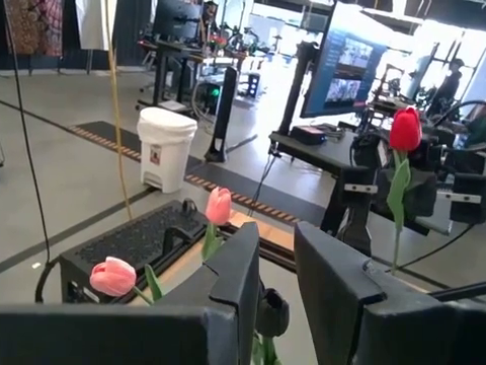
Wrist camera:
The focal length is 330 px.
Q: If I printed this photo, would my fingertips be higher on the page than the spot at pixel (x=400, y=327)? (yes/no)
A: yes
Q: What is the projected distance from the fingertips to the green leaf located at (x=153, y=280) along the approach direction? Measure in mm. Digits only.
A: 228
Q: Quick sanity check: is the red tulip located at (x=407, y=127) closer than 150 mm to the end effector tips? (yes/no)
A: no
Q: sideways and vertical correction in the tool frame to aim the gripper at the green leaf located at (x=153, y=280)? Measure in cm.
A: left: 12.1, then down: 18.1
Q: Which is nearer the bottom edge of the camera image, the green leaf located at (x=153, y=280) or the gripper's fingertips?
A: the green leaf located at (x=153, y=280)
